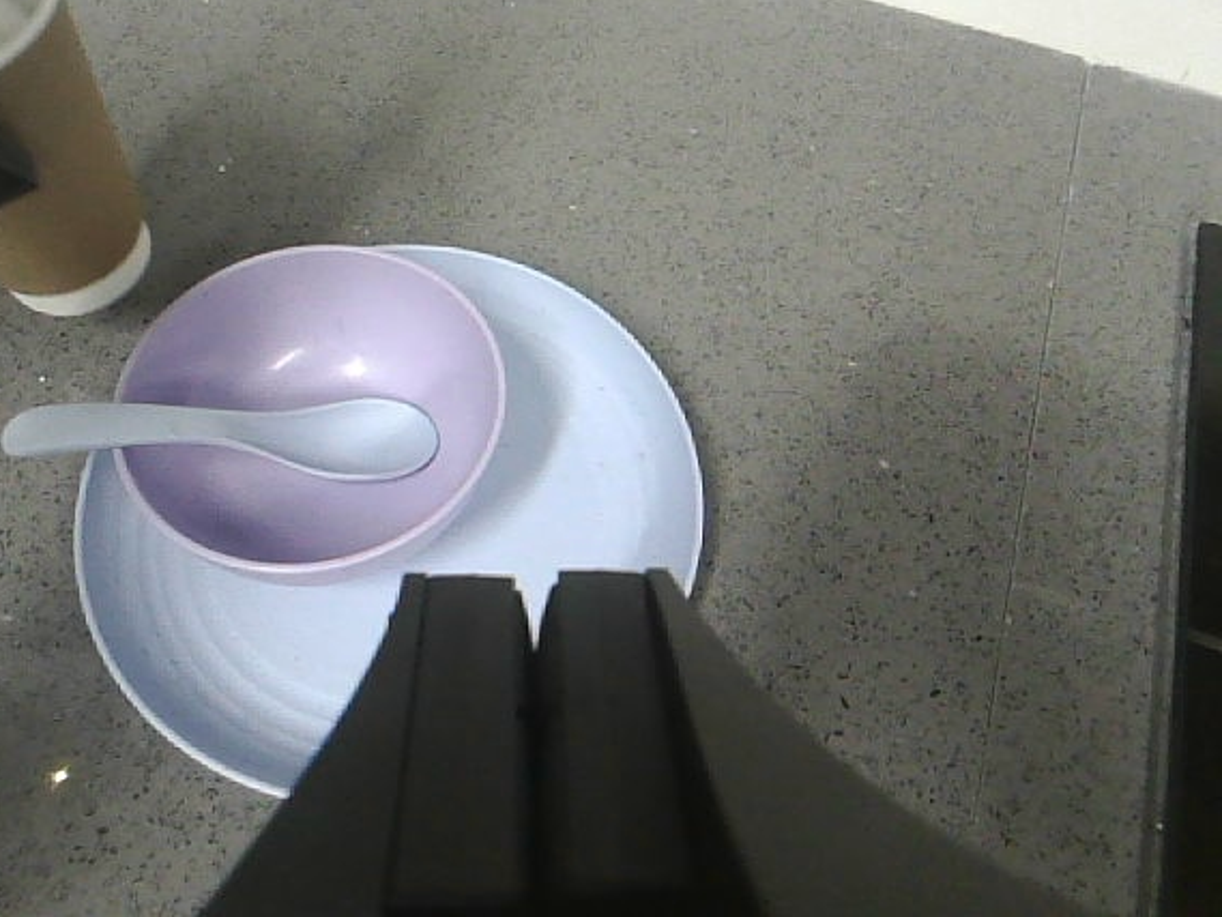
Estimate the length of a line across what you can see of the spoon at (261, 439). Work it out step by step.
Actual size ≈ 14.6 cm
Endpoints: (1, 439), (437, 439)
Apparent size = 437 - 1 = 436 px
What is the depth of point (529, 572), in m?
0.387
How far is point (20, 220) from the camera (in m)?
0.334
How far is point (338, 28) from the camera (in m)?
0.562
